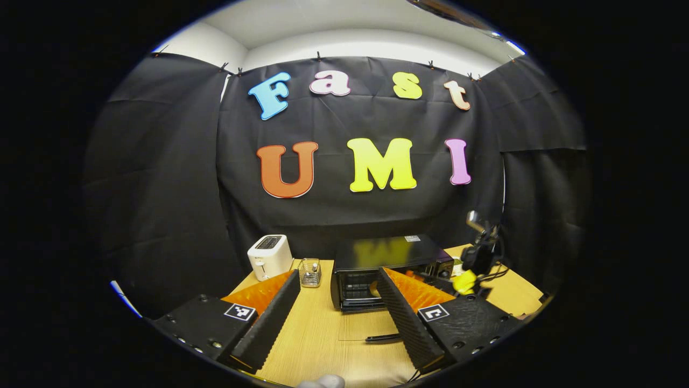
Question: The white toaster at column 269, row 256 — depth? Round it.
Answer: Its depth is about 50 centimeters.

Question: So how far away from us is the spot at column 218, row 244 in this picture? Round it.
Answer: It's about 65 centimeters away.

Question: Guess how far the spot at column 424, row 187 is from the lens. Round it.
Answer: The depth is 78 centimeters.

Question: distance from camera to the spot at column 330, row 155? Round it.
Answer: 77 centimeters or so.

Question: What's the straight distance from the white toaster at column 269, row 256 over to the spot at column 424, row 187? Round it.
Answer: Roughly 76 centimeters in a straight line.

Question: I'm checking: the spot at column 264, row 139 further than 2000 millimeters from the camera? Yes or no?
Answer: No

